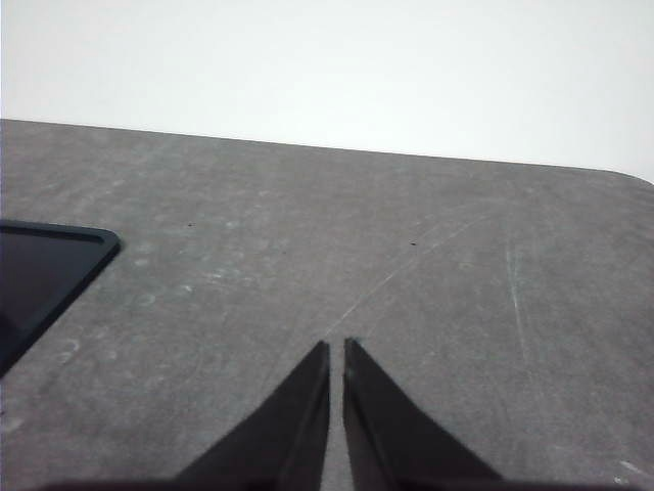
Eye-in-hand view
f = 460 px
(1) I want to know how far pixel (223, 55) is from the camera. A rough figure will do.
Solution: Approximately 643 millimetres
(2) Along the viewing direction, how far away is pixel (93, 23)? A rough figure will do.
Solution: Approximately 633 millimetres
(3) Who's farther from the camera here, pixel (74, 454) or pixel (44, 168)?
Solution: Pixel (44, 168)
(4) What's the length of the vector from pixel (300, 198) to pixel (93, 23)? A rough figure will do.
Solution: Approximately 393 millimetres
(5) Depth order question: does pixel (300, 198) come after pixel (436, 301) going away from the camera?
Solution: Yes
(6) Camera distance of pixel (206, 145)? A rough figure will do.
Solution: Approximately 677 millimetres
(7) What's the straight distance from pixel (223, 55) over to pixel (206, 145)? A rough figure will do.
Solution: Approximately 126 millimetres
